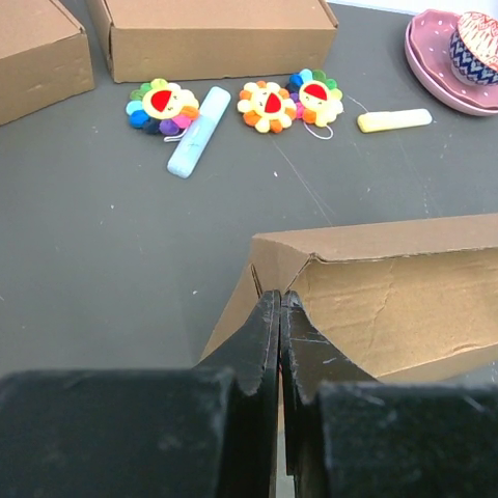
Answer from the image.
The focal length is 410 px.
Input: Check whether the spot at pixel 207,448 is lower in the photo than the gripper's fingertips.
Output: yes
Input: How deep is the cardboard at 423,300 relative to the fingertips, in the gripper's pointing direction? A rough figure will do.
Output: 3 centimetres
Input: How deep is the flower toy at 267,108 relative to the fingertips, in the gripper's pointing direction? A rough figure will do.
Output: 32 centimetres
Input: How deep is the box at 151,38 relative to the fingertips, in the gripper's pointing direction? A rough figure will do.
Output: 32 centimetres
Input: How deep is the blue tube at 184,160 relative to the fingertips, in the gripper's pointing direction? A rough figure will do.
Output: 23 centimetres
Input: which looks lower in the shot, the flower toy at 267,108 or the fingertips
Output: the fingertips
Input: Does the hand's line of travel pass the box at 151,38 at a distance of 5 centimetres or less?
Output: no
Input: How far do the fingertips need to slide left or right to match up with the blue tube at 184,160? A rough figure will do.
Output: 9 centimetres left
